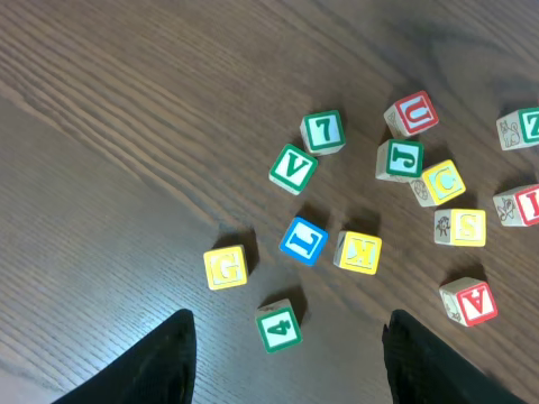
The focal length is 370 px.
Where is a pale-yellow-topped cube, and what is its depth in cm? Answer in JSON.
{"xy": [226, 265], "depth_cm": 28.6}
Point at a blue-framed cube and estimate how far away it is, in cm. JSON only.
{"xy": [303, 240], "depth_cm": 29.0}
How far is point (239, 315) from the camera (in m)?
0.31
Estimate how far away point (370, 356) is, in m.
0.32
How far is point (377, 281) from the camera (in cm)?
32.2
